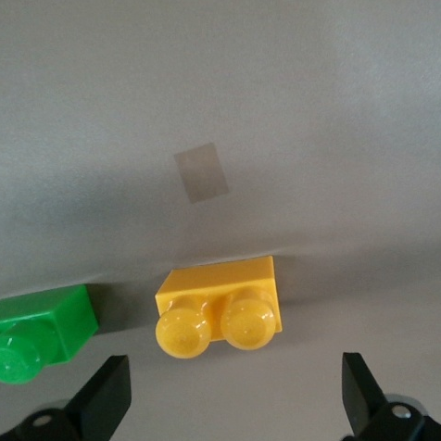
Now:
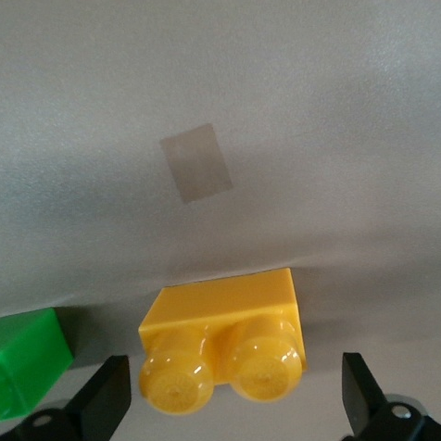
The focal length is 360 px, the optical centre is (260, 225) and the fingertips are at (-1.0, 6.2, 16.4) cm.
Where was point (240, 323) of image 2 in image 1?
[232, 292]
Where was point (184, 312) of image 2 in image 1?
[190, 285]
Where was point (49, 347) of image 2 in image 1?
[82, 314]
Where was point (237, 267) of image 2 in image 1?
[231, 254]
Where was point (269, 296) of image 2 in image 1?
[254, 273]
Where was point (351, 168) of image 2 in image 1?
[320, 178]
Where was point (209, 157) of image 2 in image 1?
[211, 168]
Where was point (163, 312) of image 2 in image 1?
[173, 285]
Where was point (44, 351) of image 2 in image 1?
[79, 317]
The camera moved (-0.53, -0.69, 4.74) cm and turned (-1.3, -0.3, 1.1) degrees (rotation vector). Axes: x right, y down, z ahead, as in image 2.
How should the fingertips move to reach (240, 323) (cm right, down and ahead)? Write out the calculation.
Match in image 1: (232, 292)
Lens distortion: small
Without the rotation = (232, 292) rotated by (1.3, 0.3, -1.1) degrees = (235, 284)
Shift in y = 284 - 323 = -39 px
Pixels from centre = 284 - 225 = 59 px
Depth = (focal length · move down - pixels from centre · move ahead) / shift = (360 · (-0.69) - 59 · 4.74) / (-39) = (-248.4 - 279.66) / (-39) = -528.06 / (-39) = 13.5 cm
Right of the camera = (x - centre x) · depth / focal length = (240 - 260) · 13.5 / 360 = -0.8 cm
Down from the camera = (y - centre y) · depth / focal length = (323 - 225) · 13.5 / 360 = 3.7 cm
Offset = (right, down, depth) - fingertips = (-0.8, 3.7, 13.5) - (-1.0, 6.2, 16.4) = (0.2, -2.5, -2.9) cm
Between the fingers? no
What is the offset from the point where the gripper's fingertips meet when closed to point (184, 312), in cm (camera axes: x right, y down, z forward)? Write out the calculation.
Match in image 1: (190, 285)
Lens distortion: small
Without the rotation = (190, 285) rotated by (1.3, 0.3, -1.1) degrees = (193, 278)
Shift in y = 278 - 312 = -34 px
Pixels from centre = 278 - 225 = 53 px
Depth = (focal length · move down - pixels from centre · move ahead) / shift = (360 · (-0.69) - 53 · 4.74) / (-34) = (-248.4 - 251.22) / (-34) = -499.62 / (-34) = 14.7 cm
Right of the camera = (x - centre x) · depth / focal length = (184 - 260) · 14.7 / 360 = -3.1 cm
Down from the camera = (y - centre y) · depth / focal length = (312 - 225) · 14.7 / 360 = 3.6 cm
Offset = (right, down, depth) - fingertips = (-3.1, 3.6, 14.7) - (-1.0, 6.2, 16.4) = (-2.1, -2.6, -1.7) cm
Between the fingers? no
